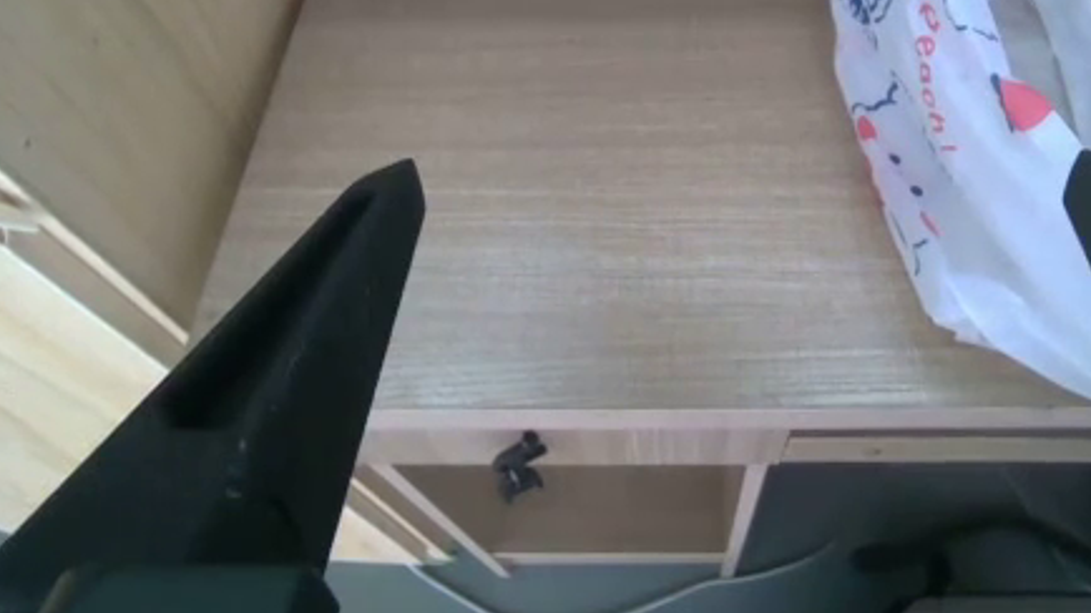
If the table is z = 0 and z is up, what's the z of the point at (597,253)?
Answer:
0.0 cm
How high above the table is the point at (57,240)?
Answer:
5.9 cm
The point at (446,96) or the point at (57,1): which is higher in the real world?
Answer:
The point at (57,1)
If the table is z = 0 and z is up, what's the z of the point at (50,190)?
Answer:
8.3 cm
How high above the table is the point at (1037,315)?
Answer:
4.7 cm
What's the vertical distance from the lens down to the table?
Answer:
38.6 cm
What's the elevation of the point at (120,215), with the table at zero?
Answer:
4.1 cm
